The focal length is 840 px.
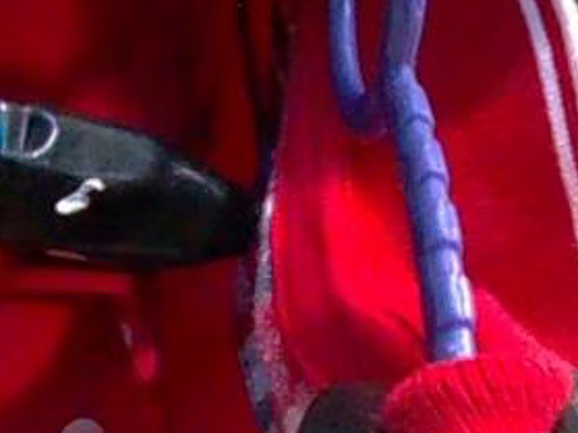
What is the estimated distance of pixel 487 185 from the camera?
116mm

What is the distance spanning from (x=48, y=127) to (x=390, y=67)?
89 millimetres

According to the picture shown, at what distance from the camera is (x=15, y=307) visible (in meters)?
0.206

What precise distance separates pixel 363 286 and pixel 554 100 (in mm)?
38

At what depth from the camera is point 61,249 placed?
0.183 meters

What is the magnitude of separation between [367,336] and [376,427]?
39mm

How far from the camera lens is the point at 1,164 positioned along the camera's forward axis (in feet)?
0.572

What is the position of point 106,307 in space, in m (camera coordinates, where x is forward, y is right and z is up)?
(0.210, -0.044, -0.023)

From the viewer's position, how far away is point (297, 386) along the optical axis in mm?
122

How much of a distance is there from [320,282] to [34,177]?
78 mm

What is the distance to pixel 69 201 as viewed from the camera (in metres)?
0.176

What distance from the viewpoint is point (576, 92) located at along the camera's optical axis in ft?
0.386

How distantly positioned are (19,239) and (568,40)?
11.7 centimetres

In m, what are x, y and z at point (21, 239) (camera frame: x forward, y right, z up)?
(0.180, -0.055, -0.005)

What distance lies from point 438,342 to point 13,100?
142mm

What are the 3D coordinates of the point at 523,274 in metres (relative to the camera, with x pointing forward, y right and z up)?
(0.108, 0.031, -0.008)

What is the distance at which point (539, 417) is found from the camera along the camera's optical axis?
0.220ft

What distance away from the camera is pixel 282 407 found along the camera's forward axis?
0.127m
